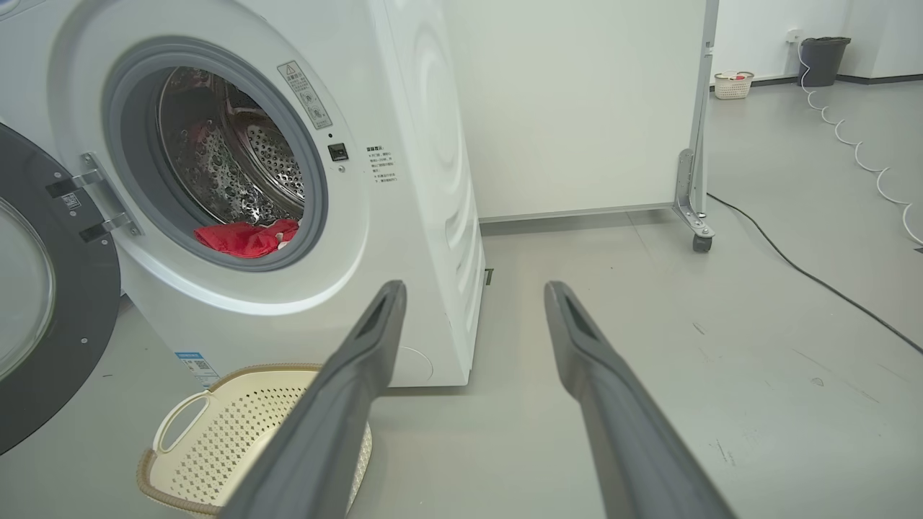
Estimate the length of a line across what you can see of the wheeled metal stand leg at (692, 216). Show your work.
Physical size ≈ 24.4 cm
Edges: (678, 161), (701, 252)
Size in pixels = √((701 − 678)² + (252 − 161)²) = 94 px
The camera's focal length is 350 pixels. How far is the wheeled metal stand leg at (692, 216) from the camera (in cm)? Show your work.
Distance = focal length × physical size ÷ size in pixels = 350 × 24.4 ÷ 94 = 90.9 cm
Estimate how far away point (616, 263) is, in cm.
89.0
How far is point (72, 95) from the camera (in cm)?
41.8
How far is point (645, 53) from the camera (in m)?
0.774
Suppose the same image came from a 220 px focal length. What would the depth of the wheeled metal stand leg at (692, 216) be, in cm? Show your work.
Distance = focal length × physical size ÷ size in pixels = 220 × 24.4 ÷ 94 = 57.1 cm
